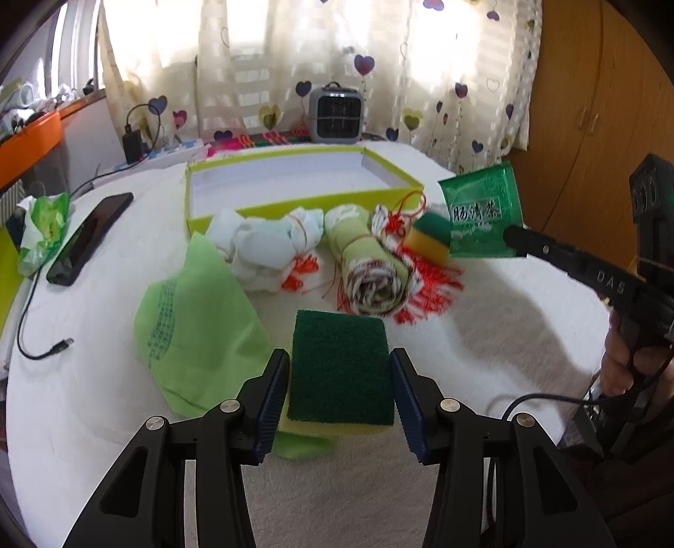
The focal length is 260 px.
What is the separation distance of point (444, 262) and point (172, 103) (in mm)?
616

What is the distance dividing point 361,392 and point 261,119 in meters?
0.649

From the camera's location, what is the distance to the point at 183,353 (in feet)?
0.479

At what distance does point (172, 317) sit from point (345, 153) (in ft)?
1.145

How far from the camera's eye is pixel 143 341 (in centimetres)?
14.1

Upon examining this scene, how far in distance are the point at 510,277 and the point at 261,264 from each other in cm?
26.6

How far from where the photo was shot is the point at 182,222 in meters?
0.260

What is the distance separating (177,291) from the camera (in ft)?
0.507

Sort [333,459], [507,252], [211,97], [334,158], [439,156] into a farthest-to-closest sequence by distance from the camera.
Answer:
1. [439,156]
2. [211,97]
3. [334,158]
4. [507,252]
5. [333,459]

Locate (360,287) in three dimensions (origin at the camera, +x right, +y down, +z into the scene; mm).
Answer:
(16, 9, 177)

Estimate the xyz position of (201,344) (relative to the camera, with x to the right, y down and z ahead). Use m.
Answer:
(-0.088, 0.045, 0.150)

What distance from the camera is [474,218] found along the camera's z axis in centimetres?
19.6

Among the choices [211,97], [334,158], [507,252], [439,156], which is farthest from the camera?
[439,156]

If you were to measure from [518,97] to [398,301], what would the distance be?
1.049 metres

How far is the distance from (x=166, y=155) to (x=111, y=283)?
0.346 metres

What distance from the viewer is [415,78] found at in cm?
59.5

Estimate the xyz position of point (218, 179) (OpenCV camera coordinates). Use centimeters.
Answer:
(-16.3, -13.2, 32.1)

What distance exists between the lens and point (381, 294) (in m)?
0.187

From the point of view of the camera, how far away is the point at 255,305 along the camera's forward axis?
193mm

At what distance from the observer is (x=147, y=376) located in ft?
0.446

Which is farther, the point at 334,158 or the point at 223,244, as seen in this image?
the point at 334,158

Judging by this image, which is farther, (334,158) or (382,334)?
(334,158)
